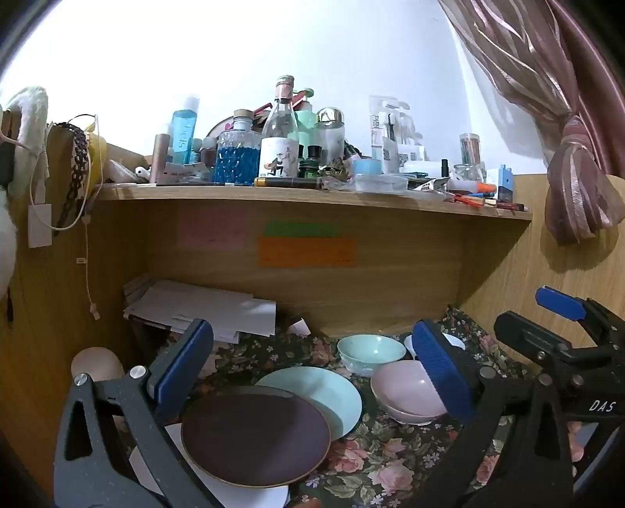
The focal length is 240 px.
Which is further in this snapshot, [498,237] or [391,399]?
[498,237]

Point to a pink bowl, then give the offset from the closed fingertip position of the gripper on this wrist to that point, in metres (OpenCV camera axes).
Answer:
(406, 391), offset (0.171, 0.219, 0.227)

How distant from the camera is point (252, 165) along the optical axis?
287mm

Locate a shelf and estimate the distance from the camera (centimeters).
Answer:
[313, 195], 26.2 centimeters

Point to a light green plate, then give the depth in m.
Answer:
(320,395), 0.369 m

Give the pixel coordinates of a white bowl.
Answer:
(453,342)

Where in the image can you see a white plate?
(219, 483)

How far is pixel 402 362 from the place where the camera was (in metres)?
0.392

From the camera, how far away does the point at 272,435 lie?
0.261 m

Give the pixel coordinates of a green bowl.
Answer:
(369,352)

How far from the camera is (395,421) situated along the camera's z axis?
11.68 inches

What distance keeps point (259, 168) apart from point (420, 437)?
44.9cm

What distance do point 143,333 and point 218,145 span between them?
37.0 centimetres

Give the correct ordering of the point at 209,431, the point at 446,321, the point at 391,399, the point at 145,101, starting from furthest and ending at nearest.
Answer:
the point at 446,321
the point at 145,101
the point at 391,399
the point at 209,431

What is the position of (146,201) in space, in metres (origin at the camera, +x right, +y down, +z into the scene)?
(-0.354, -0.106, 0.415)

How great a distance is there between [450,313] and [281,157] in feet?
1.937

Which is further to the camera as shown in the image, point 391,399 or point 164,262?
point 164,262

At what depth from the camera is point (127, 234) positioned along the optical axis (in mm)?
352

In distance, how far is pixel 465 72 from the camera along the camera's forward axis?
1.545 feet

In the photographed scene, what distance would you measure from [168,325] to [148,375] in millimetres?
305

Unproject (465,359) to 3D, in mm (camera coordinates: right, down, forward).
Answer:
(58, 41, 71)

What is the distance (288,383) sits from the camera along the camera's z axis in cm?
39.4

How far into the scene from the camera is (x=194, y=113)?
31.7cm
